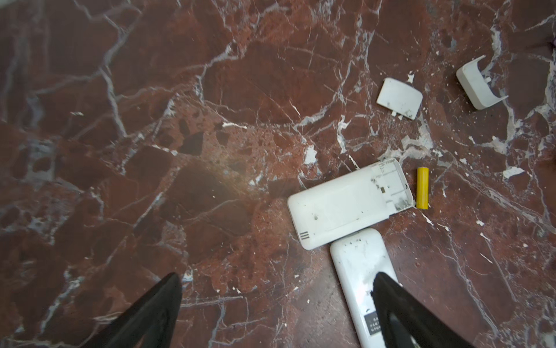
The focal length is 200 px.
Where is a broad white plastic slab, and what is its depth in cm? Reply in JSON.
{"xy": [358, 199], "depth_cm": 19.9}
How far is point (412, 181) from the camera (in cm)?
22.4
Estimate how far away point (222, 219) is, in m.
0.206
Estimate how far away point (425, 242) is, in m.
0.215
